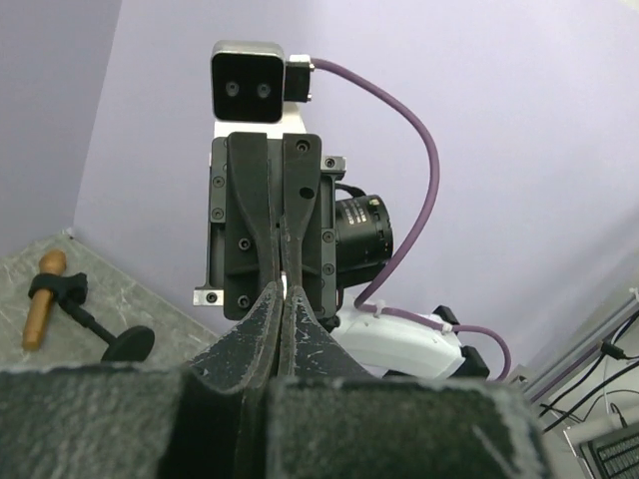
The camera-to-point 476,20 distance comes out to 66 centimeters.
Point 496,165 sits 72 centimeters from the camera.
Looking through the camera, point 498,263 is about 79 centimeters away.
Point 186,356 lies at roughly 87 centimeters from the camera.
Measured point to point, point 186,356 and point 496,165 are 69 centimeters apart.
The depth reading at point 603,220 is 72 centimeters.
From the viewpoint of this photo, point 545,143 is 70 centimeters away.
